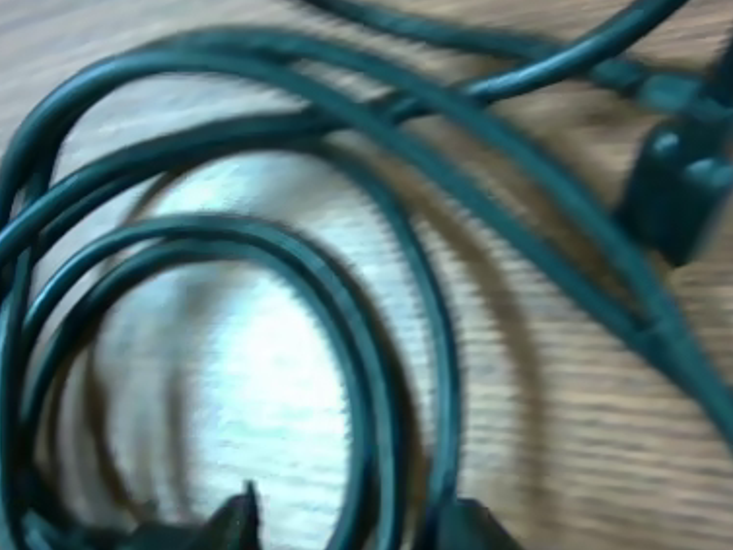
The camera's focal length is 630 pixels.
Question: Determine whether the spot at pixel (x=74, y=543) is positioned at a distance of less than 9 centimetres from the camera.
a) No
b) Yes
Answer: a

Question: The plug near (x=685, y=179) — depth?
a) 10 centimetres
b) 16 centimetres
Answer: a

Question: Estimate, in the real 3D scene, the distance from the spot at pixel (x=302, y=424) to the plug near (x=685, y=179).
a) 4 centimetres
b) 9 centimetres
Answer: b

